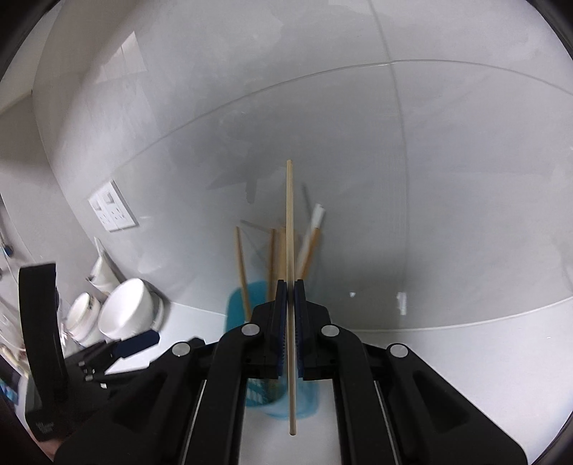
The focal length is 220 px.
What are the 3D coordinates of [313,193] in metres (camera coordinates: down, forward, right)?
(-0.037, 0.190, 0.020)

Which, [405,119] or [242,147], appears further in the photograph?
[242,147]

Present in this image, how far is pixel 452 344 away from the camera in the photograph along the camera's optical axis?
23.6cm

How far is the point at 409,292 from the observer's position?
0.232 metres

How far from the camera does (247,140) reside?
0.568 ft

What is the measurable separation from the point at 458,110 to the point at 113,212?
0.501 m

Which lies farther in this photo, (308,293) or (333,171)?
(308,293)

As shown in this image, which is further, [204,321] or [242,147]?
[204,321]

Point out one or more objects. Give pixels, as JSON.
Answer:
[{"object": "single chopstick", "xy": [289, 222]}]

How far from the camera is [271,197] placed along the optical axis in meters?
0.205

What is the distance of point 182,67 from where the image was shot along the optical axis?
0.137 meters

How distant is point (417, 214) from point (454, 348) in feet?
0.777

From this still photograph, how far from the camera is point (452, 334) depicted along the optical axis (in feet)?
0.810

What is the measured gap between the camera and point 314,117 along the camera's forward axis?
14.7cm

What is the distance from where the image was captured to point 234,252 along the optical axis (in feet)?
0.904

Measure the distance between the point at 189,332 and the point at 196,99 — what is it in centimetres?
43.9

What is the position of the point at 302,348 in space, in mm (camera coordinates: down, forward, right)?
(41, 73, 5)

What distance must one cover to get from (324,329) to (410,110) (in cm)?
14.9
